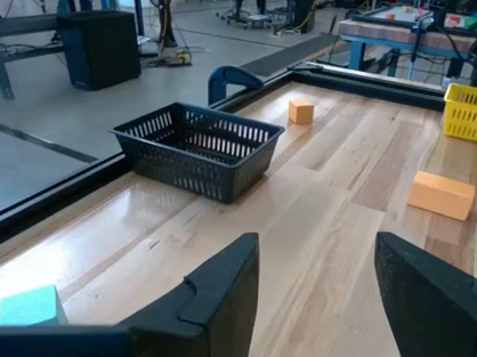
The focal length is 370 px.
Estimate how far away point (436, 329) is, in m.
0.072
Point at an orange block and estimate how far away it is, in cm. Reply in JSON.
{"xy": [442, 195], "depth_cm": 37.9}
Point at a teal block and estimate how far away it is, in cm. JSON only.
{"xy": [31, 308], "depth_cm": 21.7}
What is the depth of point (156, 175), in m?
0.392
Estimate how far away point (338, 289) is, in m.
0.288
